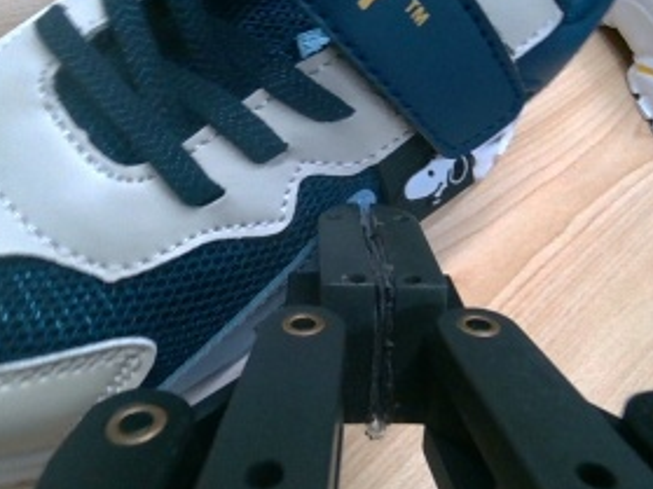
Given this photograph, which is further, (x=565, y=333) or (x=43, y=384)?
(x=565, y=333)

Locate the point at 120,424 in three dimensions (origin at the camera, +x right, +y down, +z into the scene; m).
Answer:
(-0.025, 0.021, 0.060)

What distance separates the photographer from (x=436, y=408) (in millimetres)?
80

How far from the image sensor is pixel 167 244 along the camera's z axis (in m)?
0.10

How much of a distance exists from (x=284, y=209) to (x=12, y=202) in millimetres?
53

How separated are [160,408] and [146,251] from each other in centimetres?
4.5

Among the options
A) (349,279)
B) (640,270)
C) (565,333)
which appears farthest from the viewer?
(640,270)

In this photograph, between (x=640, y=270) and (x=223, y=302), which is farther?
(x=640, y=270)

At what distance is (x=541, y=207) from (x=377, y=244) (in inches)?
4.96

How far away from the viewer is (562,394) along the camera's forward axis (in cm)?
6.1

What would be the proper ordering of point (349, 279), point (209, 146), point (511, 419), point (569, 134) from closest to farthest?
point (511, 419), point (349, 279), point (209, 146), point (569, 134)

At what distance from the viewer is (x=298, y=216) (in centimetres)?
11.6

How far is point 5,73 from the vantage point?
0.10 meters

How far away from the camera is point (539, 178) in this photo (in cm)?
20.3

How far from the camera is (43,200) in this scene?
9.6 cm

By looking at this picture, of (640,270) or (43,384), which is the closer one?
(43,384)

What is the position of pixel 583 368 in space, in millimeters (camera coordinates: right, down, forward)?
(87, 42, 170)

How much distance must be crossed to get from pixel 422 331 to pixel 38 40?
0.10 m

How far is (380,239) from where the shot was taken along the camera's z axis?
3.85 inches

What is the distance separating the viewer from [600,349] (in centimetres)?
17.6

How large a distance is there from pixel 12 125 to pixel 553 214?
17.9 centimetres

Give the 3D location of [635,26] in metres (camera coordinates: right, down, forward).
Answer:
(0.149, -0.105, 0.245)

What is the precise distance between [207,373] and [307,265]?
0.117 feet
